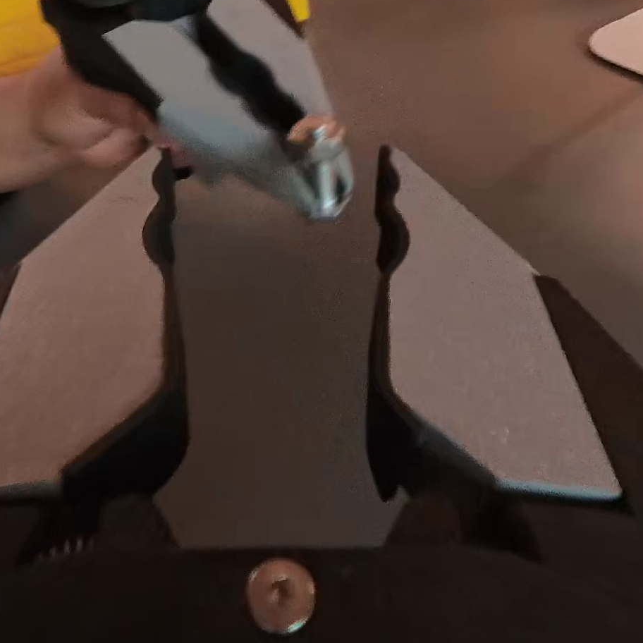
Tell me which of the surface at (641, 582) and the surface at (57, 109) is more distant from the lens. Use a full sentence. Depth comparison of the surface at (641, 582) and the surface at (57, 109): the farther is the surface at (57, 109).
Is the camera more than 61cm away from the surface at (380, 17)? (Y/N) N.
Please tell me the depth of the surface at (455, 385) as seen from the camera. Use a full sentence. The surface at (455, 385) lies at roughly 7.9cm from the camera.
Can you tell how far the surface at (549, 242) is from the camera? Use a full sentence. The surface at (549, 242) sits 26.7cm from the camera.
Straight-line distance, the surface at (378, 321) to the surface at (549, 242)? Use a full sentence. The surface at (378, 321) and the surface at (549, 242) sit about 20.7cm from each other.
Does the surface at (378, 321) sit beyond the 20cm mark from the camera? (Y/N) N.
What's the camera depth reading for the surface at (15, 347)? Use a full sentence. The distance from the camera to the surface at (15, 347) comes out to 7.8cm.
